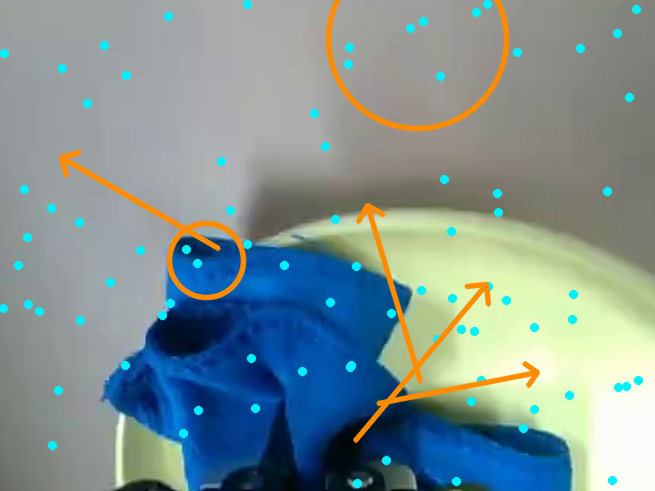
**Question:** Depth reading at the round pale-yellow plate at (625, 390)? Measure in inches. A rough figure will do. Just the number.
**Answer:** 6

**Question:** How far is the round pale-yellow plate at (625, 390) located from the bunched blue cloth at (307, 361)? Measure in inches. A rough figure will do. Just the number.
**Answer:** 3

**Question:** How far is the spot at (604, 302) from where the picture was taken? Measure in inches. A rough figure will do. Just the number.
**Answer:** 5

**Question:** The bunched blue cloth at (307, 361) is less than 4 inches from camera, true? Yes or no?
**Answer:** no

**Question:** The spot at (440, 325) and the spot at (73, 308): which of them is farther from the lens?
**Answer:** spot at (73, 308)

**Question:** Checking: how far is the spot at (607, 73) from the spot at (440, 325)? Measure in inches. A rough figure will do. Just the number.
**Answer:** 3

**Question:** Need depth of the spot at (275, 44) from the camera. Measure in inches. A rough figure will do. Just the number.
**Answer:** 6

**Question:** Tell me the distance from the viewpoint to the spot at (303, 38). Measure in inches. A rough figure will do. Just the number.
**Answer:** 6

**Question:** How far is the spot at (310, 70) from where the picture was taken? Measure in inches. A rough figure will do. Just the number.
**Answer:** 6

